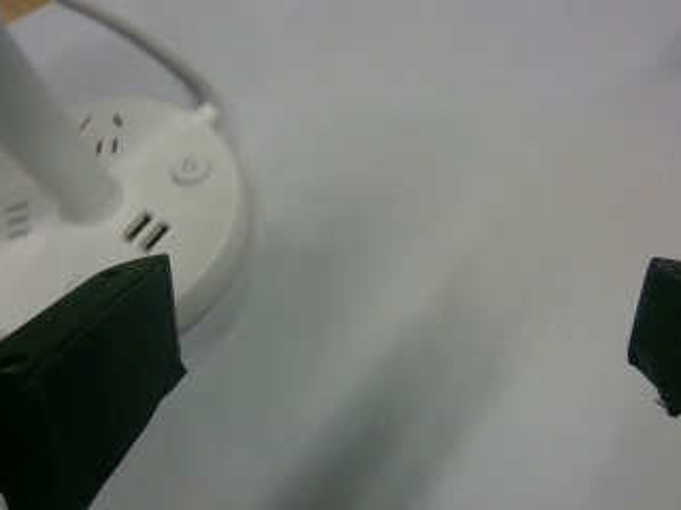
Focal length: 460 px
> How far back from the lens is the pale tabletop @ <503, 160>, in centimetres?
Approximately 23.3 centimetres.
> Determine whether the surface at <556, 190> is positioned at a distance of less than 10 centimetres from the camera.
No
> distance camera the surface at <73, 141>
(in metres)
0.155 metres or so.
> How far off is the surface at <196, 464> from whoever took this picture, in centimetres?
Looks like 16.6 centimetres.
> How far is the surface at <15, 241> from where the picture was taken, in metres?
Looks like 0.176 metres.
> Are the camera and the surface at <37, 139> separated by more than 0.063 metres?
Yes
